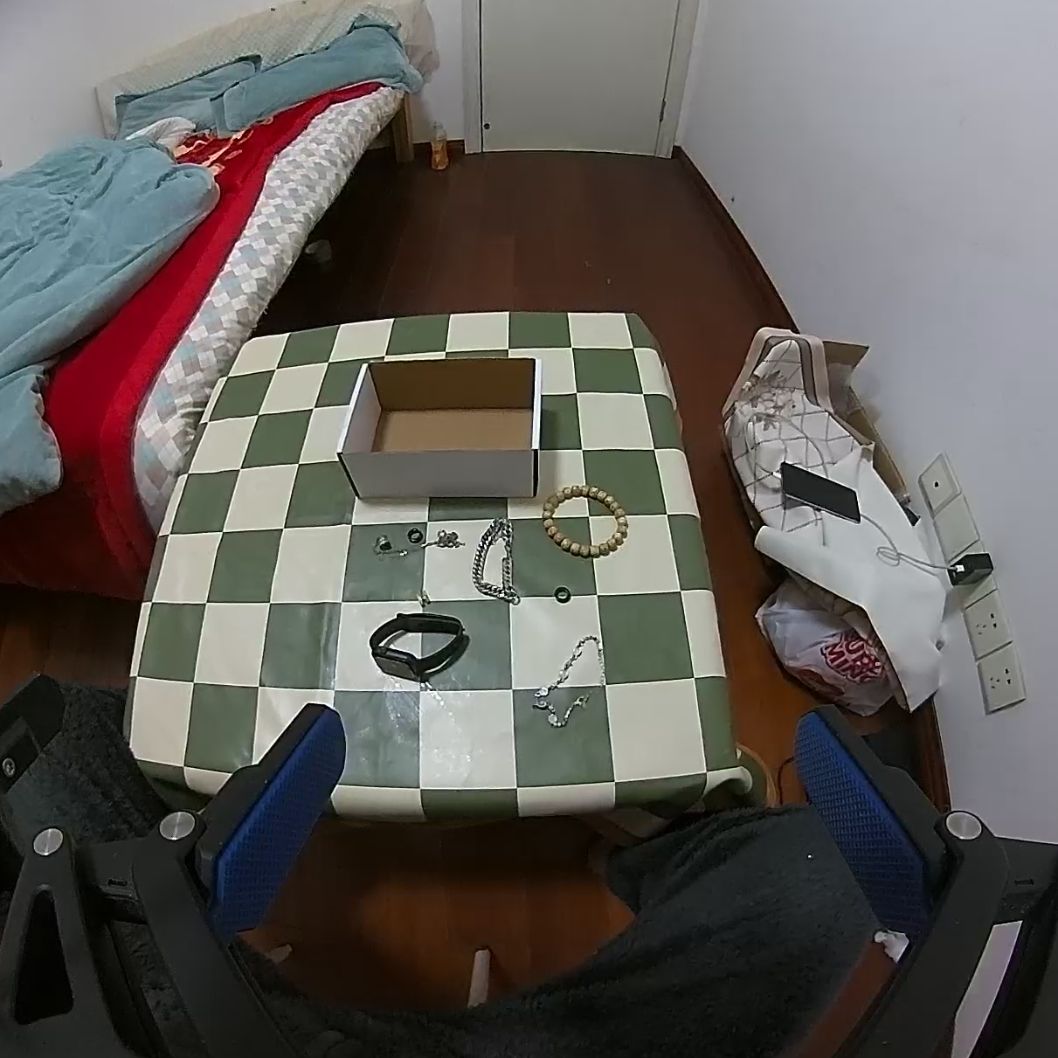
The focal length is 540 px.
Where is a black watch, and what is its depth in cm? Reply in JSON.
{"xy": [396, 661], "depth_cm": 43.3}
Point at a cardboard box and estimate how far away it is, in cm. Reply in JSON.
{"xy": [430, 428], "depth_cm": 55.2}
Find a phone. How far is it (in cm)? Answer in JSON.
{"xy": [808, 487], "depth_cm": 84.6}
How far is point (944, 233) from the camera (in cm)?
65.1
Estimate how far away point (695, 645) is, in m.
0.458
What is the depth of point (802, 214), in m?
1.124
